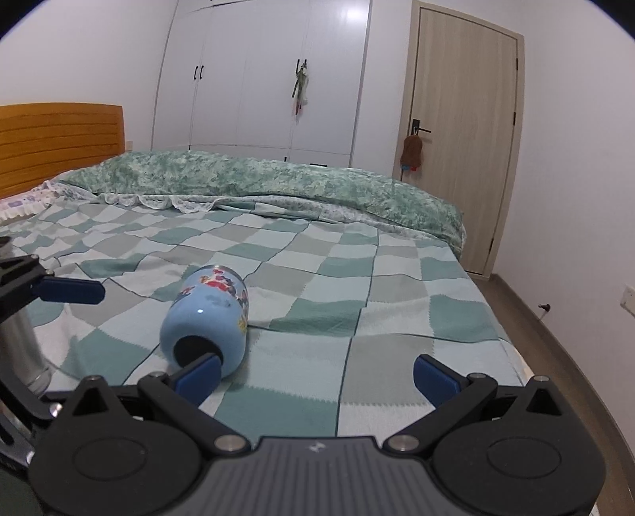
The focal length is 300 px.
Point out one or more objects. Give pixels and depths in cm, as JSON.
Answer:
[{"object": "checked green bedspread", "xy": [357, 278], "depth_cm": 50.7}]

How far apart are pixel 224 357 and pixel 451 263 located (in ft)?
1.733

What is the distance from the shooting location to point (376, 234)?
2.631ft

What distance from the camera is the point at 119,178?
1013mm

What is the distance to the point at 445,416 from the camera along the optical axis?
6.7cm

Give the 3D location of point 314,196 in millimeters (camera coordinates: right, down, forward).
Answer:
(-18, -278, 881)

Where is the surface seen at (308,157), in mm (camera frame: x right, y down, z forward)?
(-85, -911, 1954)

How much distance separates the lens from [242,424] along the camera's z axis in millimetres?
213

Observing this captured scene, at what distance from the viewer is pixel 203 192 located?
932 mm

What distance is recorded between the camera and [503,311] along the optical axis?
1677 millimetres

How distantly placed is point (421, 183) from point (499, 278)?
925mm

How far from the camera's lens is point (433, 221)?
0.894 metres

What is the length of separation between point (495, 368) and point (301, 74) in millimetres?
2136

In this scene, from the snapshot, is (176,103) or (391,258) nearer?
(391,258)

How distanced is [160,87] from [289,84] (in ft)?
3.902

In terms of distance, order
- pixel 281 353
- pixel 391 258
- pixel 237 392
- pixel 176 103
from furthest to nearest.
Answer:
1. pixel 176 103
2. pixel 391 258
3. pixel 281 353
4. pixel 237 392

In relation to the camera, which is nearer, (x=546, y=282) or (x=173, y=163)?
(x=173, y=163)

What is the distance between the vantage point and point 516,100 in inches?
58.91
